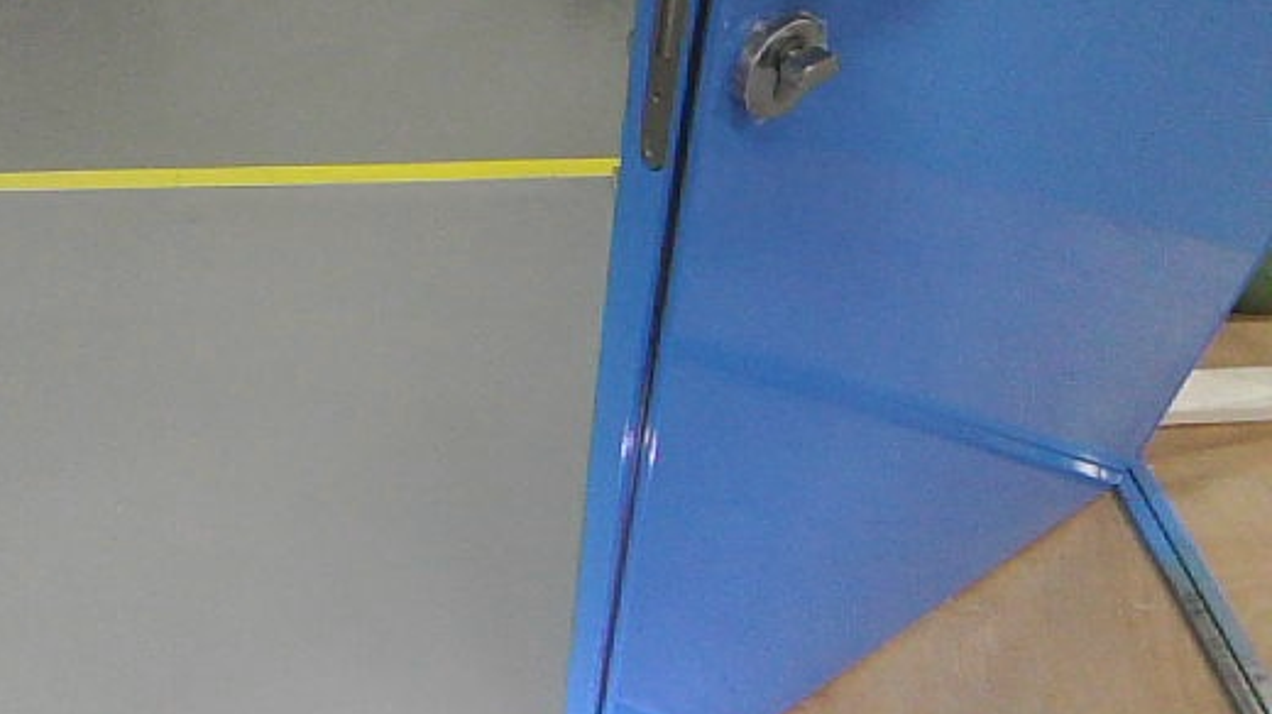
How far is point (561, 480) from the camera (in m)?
1.70
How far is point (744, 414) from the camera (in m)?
0.86
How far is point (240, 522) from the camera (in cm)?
164.8
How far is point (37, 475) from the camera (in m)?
1.72
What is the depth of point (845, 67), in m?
0.68
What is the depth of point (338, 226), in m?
2.05
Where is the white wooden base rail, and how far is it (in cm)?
(1209, 394), 169.8 cm
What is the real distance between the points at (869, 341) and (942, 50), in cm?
24.3
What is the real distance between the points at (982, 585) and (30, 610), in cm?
124.1
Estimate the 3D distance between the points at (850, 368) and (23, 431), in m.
1.29
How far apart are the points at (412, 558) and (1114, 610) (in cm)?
89.9
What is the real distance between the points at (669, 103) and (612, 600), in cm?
44.1
